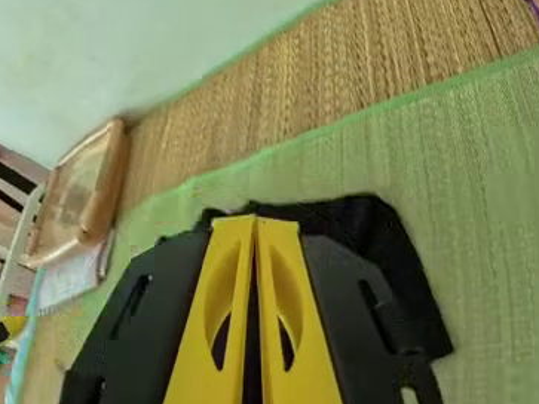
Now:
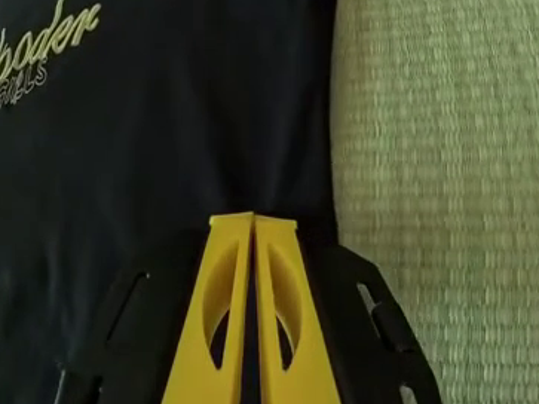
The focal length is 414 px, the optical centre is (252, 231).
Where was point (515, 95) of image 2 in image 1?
out of view
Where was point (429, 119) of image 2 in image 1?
out of view
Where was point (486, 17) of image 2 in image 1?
out of view
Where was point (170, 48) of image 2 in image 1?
out of view
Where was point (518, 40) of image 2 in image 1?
out of view
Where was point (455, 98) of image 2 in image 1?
out of view
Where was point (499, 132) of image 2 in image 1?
out of view
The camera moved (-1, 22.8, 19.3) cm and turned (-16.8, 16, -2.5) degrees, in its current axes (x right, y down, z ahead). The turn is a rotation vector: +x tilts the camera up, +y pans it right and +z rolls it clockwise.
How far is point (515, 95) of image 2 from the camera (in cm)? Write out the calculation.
Match in image 1: out of view, so can't triangulate
Estimated depth ~ 15.3 cm
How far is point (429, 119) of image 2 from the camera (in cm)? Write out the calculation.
Match in image 1: out of view, so can't triangulate
Estimated depth ~ 16.8 cm
